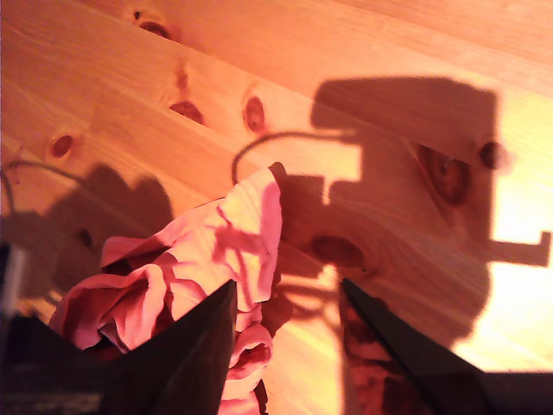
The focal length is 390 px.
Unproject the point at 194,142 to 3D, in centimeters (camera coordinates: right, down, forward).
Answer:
(-6.5, -4.9, 29.6)

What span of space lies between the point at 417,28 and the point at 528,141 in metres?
0.09

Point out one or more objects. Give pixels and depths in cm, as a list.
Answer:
- underwear (198, 268): 25.5 cm

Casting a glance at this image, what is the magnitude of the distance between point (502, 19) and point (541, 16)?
0.02m

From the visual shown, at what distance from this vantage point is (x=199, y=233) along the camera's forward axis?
260 mm

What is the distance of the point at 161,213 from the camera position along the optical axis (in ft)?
1.02

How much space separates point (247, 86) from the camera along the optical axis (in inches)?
10.95

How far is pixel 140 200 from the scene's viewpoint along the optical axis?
318 millimetres

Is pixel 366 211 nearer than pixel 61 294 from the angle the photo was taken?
Yes

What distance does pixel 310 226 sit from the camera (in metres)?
0.26

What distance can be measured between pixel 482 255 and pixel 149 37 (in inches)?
11.17

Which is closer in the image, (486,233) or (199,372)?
(199,372)

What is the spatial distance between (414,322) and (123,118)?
0.875 feet

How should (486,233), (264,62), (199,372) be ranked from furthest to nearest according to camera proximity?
1. (264,62)
2. (486,233)
3. (199,372)

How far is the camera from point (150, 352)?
0.279 feet

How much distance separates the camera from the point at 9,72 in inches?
14.77

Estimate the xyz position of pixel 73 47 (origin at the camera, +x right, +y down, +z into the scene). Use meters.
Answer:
(-0.179, -0.139, 0.341)

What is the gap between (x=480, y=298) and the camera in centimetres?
22.5
